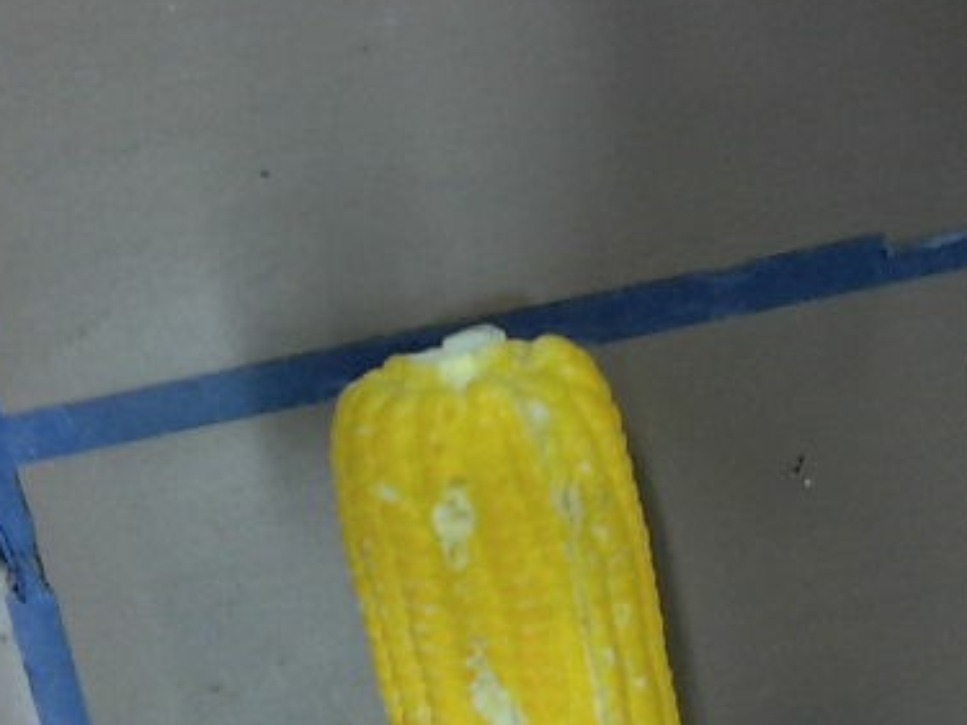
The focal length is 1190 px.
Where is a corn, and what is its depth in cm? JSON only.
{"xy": [493, 519], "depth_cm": 18.3}
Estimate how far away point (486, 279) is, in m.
0.222
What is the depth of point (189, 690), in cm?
23.9
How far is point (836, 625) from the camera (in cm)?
23.7
